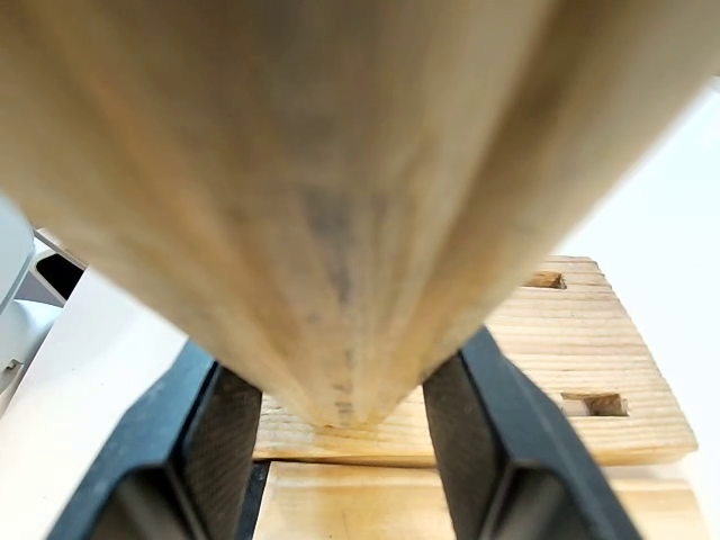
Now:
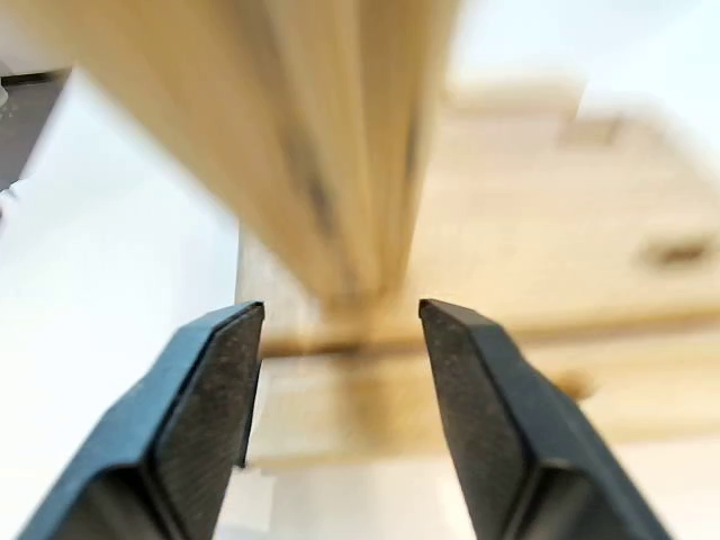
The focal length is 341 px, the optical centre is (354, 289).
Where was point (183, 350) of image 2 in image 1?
on the gripper
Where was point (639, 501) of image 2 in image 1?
on the gripper
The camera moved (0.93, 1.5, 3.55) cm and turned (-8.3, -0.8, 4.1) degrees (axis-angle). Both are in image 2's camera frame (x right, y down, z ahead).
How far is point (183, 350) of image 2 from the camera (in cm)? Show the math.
Match in image 1: it moves with the camera, so can't triangulate
Depth ≈ 6.7 cm
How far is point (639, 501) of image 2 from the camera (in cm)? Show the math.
Match in image 1: it moves with the camera, so can't triangulate
Depth ≈ 5.2 cm
